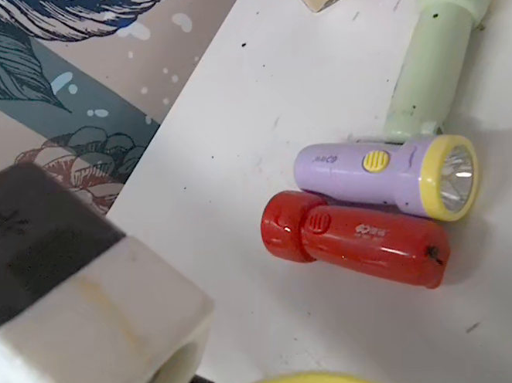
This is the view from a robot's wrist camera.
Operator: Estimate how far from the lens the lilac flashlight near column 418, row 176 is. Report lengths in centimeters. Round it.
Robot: Around 28 centimeters.
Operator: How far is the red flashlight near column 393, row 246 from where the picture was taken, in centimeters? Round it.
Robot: Approximately 29 centimeters.
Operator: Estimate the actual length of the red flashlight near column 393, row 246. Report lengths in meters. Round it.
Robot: About 0.12 meters.
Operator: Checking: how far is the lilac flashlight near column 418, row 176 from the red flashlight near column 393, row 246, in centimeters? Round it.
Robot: I'd say 4 centimeters.
